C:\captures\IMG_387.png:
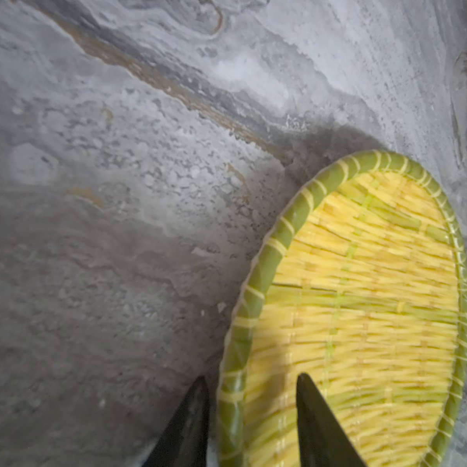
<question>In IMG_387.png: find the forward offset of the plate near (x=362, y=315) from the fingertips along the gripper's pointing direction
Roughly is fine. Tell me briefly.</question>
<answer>Approx. 4 cm.</answer>
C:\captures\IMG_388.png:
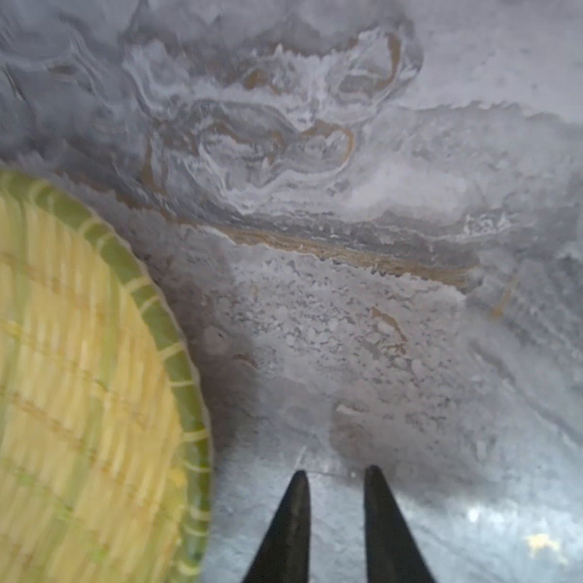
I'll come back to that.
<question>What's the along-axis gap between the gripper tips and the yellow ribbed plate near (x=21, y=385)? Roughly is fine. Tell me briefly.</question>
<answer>Estimated 4 cm.</answer>
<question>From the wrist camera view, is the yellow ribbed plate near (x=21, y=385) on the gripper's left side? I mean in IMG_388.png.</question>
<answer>Yes.</answer>
